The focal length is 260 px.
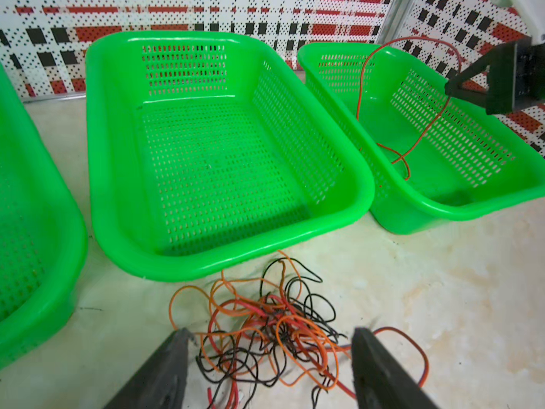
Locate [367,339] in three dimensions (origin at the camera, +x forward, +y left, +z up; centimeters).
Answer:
(8.4, -3.0, -4.0)

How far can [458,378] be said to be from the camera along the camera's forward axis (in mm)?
273

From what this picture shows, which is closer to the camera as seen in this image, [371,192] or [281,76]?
[371,192]

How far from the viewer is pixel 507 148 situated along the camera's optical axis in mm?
396

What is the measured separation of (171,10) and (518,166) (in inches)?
23.93

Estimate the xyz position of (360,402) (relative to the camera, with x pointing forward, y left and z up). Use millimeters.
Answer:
(82, -27, -56)

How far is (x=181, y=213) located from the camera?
320mm

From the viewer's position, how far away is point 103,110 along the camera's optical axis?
0.271 meters

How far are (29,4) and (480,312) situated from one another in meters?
0.717

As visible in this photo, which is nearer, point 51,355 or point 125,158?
point 51,355

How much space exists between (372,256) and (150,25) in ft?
1.684

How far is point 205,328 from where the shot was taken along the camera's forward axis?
256 millimetres

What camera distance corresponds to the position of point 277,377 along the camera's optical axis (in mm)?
240

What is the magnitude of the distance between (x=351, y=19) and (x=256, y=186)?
1.769 ft

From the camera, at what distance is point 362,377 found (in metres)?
0.078

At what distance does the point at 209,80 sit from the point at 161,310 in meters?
0.362

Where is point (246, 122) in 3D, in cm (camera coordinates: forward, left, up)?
(44.6, 4.6, 13.4)

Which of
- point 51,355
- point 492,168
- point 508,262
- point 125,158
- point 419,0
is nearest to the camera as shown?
point 51,355

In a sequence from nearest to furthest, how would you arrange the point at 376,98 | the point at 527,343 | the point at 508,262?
1. the point at 527,343
2. the point at 508,262
3. the point at 376,98

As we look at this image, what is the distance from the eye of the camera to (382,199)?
340 mm

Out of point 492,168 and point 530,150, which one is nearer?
point 530,150

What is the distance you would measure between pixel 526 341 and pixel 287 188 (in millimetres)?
328

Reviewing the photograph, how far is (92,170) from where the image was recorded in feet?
0.714
